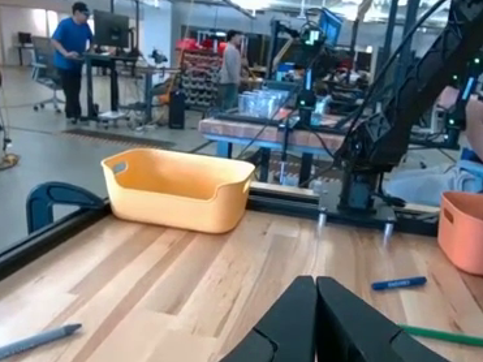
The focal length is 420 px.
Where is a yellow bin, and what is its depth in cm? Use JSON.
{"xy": [189, 182], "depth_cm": 68.4}
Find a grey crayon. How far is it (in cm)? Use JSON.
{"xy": [61, 332], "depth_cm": 34.6}
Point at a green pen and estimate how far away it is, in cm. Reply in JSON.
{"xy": [464, 339], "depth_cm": 40.4}
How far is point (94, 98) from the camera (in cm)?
455.5
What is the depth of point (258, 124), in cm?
177.5
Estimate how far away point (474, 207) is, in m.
0.642
